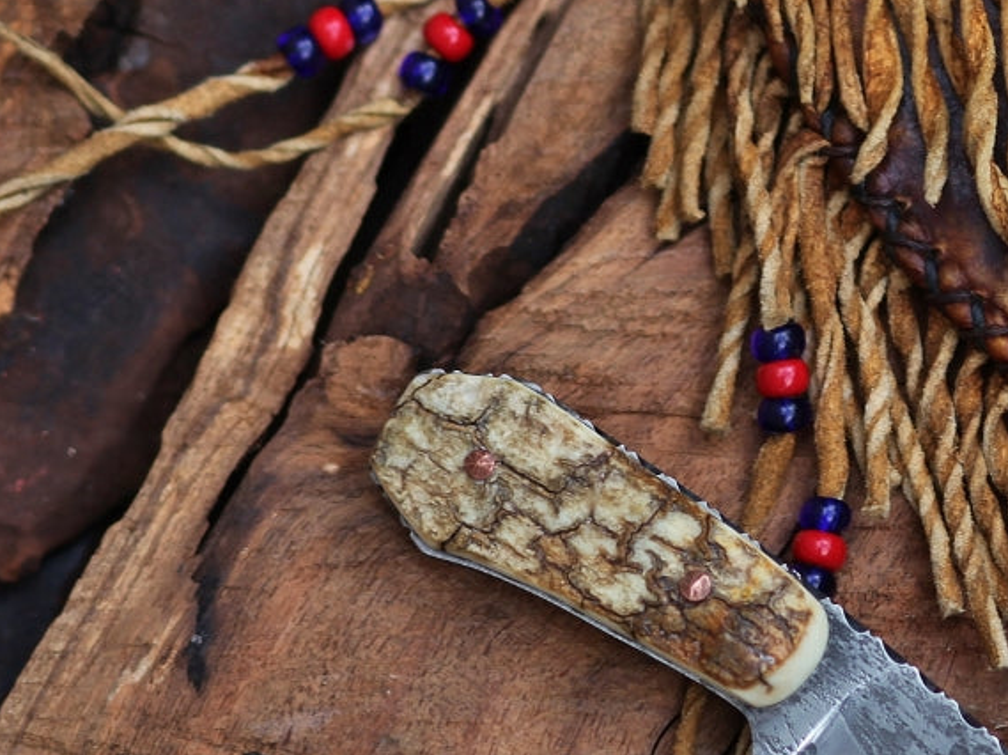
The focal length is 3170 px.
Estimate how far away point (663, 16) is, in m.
0.423
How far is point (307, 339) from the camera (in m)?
0.415
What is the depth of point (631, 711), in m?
0.391
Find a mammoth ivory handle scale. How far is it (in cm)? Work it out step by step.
Pixel: (596, 536)
Edge pixels: (392, 413), (814, 667)
Apparent size = sqrt((814 - 392)^2 + (667 - 413)^2) = 493 px
True size ≈ 5.9 cm
Distance from the camera = focal length * true size / apparent size = 3170 * 5.9 / 493 = 37.9 cm
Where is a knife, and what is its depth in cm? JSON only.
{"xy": [803, 713], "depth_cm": 37.9}
